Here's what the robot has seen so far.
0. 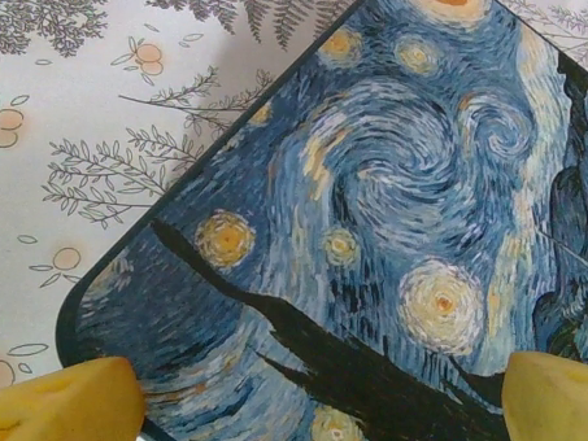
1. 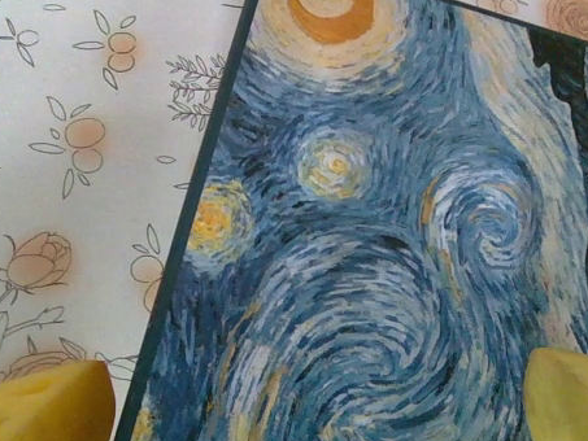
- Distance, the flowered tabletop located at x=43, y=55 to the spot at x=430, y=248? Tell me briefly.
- Just about 0.149 m.
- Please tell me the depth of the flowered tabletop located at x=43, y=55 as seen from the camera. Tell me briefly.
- 0.175 m or so.
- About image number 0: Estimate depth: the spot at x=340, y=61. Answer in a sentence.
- The spot at x=340, y=61 sits about 0.142 m away.
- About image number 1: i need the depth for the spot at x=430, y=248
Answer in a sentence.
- The depth is 0.107 m.
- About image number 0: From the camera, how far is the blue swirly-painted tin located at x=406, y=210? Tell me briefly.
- Roughly 0.130 m from the viewpoint.
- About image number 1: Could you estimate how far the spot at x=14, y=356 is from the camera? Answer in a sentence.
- It's 0.150 m away.
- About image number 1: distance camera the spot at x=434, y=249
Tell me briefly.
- 0.107 m.
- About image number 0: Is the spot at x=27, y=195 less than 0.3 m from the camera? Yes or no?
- Yes.
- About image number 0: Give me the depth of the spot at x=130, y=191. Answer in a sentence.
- It's about 0.190 m away.
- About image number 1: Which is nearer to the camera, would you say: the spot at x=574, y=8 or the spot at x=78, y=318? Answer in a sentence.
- I'd say the spot at x=78, y=318.
